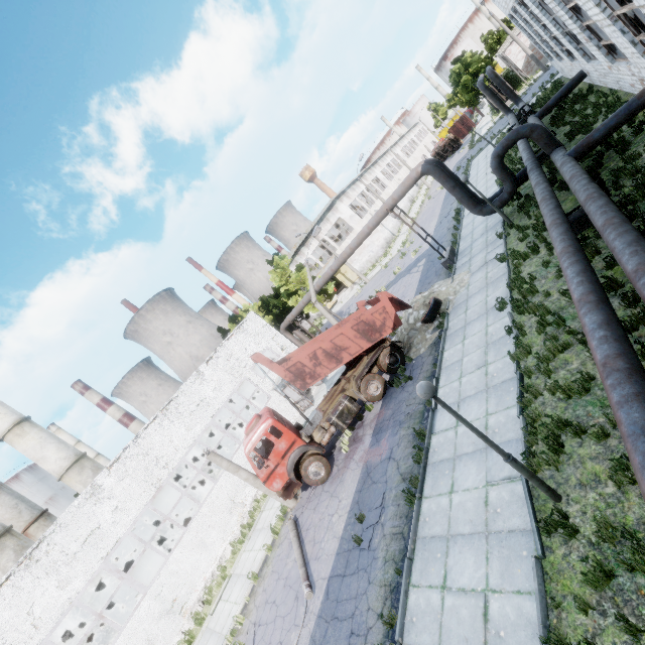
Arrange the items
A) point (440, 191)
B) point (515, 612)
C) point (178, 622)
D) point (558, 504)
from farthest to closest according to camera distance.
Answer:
1. point (440, 191)
2. point (178, 622)
3. point (558, 504)
4. point (515, 612)

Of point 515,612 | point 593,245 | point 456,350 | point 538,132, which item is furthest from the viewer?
point 538,132

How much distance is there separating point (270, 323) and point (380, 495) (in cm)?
2207

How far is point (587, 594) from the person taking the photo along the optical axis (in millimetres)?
4754

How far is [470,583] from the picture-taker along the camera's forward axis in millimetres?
6215

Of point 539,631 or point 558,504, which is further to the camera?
point 558,504

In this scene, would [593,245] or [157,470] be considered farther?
[157,470]

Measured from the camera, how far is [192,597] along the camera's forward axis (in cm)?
1564

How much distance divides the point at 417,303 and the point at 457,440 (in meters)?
8.61

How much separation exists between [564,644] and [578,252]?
7.95 metres

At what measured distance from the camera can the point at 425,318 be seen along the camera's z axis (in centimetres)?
1532

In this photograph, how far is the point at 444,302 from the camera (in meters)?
15.7

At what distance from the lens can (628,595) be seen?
14.5 ft

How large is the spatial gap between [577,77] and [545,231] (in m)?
14.7

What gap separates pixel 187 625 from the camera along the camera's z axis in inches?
592

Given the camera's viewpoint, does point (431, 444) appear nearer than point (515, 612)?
No

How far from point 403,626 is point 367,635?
1.17 meters

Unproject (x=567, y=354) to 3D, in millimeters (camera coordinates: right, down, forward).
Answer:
(6025, 779, 7918)

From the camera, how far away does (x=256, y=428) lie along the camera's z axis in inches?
534

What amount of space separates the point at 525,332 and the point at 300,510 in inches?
449

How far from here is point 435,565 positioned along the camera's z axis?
7.04m

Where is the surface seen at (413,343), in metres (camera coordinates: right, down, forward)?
(4.41, 1.00, 15.60)

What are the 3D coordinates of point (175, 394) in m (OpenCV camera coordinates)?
(-9.12, 4.48, 20.06)
